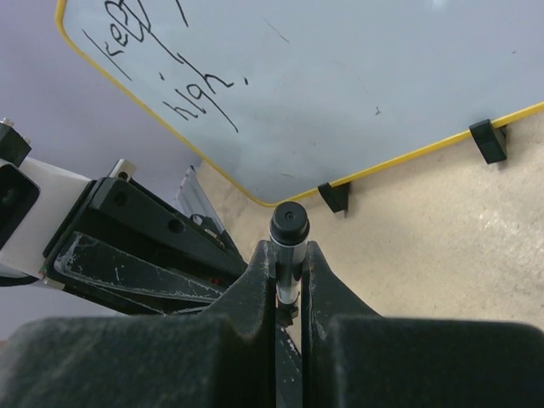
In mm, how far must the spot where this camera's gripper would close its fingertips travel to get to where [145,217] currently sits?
100

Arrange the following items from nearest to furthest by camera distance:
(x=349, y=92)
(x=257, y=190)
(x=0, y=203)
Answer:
(x=0, y=203), (x=349, y=92), (x=257, y=190)

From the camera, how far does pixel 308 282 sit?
9.8 centimetres

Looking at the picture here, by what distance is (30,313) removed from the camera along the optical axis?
0.928 meters

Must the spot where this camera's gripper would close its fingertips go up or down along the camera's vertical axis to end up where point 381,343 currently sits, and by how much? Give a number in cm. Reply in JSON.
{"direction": "up", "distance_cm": 1.6}

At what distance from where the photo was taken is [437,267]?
26.3 centimetres

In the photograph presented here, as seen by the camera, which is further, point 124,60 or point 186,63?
point 124,60

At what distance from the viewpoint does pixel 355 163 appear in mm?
321

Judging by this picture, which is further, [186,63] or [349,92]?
[186,63]

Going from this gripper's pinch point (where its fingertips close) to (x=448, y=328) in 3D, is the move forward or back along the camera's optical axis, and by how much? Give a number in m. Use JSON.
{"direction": "back", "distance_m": 0.115}

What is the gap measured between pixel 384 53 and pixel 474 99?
0.065 meters

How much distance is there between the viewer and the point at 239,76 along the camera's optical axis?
30.1 cm

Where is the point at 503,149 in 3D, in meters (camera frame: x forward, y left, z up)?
(0.235, -0.154, 0.036)

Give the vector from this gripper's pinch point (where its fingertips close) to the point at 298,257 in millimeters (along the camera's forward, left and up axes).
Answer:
(-39, -1, 12)

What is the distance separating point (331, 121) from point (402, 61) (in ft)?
0.252

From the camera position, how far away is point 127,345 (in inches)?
1.33

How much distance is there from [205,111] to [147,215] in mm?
175

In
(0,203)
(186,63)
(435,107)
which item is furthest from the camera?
(186,63)

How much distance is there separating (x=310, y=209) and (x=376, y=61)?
0.200 metres

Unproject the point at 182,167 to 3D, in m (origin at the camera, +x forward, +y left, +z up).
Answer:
(0.779, 0.184, 0.074)

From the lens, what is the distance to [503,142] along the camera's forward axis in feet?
0.782

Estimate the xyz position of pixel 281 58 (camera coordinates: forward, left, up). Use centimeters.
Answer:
(27.0, -0.7, 10.6)

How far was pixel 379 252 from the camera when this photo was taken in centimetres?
31.2

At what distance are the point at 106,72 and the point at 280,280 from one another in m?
0.355

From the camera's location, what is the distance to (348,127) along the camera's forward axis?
294mm

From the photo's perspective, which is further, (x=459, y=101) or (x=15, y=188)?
(x=459, y=101)

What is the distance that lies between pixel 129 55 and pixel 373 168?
240 millimetres
